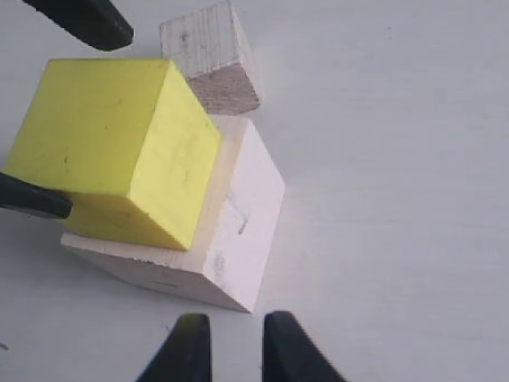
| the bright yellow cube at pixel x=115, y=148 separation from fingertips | 112mm |
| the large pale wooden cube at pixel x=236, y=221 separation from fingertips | 153mm |
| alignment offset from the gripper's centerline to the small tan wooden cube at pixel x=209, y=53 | left: 11mm, then up: 40mm |
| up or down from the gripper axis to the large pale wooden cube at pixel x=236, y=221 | down |
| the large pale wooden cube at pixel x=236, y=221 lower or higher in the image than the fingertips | higher |
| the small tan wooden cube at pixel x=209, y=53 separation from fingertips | 246mm |
